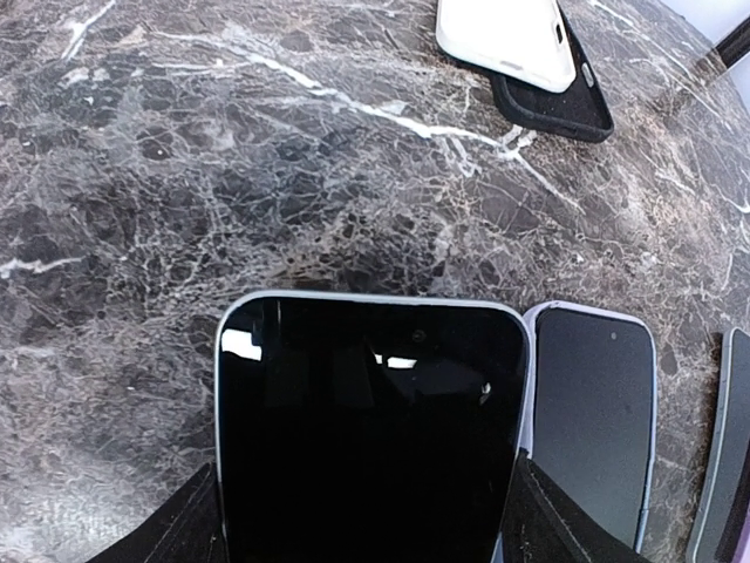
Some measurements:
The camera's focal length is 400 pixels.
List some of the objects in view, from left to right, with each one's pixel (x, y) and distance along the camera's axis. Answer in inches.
- white phone case: [527, 41], 6.9 in
- black phone case: [580, 113], 7.2 in

